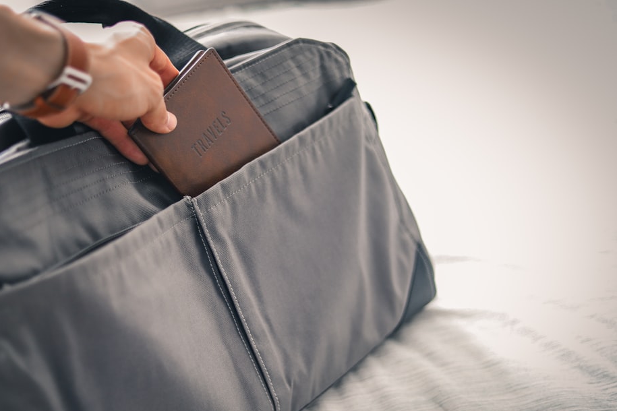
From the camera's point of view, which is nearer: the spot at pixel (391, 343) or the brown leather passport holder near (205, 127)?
brown leather passport holder near (205, 127)
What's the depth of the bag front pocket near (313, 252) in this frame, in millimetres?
618
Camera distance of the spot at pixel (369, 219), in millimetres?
678
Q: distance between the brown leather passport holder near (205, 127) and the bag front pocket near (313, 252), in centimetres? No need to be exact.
15
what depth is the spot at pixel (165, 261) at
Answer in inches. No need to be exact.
21
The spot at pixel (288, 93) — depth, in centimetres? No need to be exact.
64
